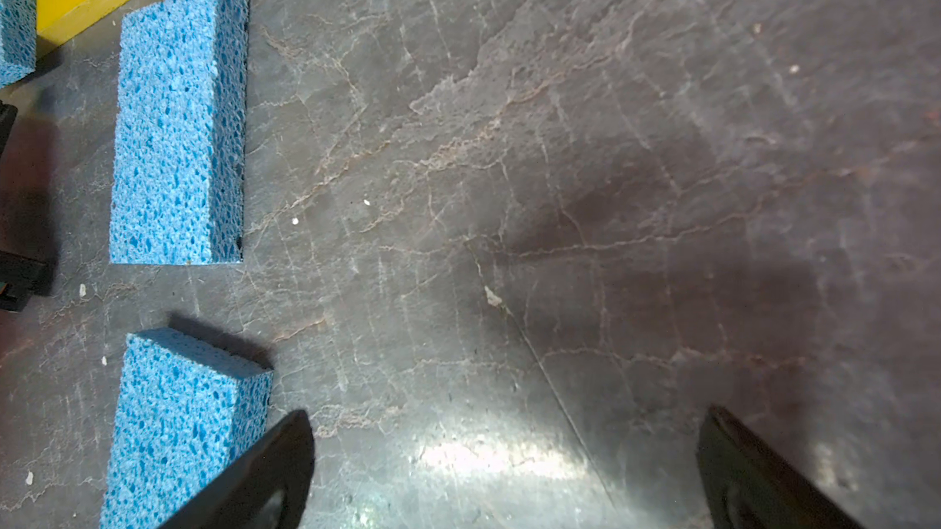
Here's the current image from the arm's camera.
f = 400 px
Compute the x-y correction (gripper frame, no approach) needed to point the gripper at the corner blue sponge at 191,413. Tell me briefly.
Shift 12.5 centimeters left and 5.7 centimeters down.

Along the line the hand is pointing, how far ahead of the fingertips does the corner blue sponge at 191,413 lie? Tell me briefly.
5.1 centimeters.

